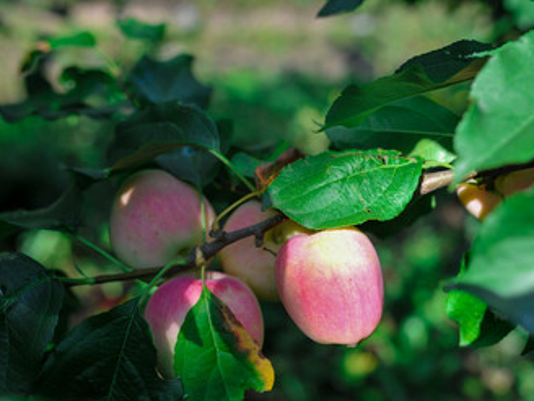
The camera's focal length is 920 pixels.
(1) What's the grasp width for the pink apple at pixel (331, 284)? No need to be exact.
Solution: About 5 centimeters, judging by the image.
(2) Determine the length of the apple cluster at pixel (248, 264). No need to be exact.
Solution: Around 15 centimeters long.
